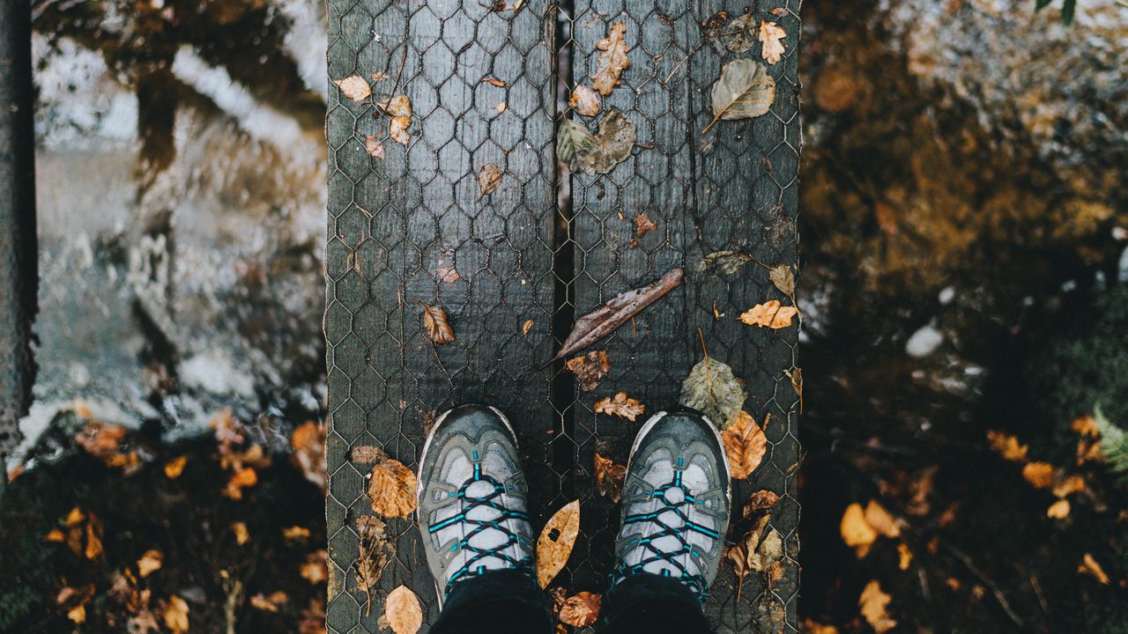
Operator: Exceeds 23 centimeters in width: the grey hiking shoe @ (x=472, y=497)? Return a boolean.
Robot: false
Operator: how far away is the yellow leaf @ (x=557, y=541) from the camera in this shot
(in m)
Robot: around 0.701 meters
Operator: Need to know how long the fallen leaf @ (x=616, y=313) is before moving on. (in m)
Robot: around 0.158 meters
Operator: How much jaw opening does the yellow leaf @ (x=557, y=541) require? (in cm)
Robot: around 3.4 centimeters
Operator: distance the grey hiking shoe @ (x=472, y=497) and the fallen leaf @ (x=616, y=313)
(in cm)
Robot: around 24.0 centimeters
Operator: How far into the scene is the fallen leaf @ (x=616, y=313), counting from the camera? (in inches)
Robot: around 26.9 inches
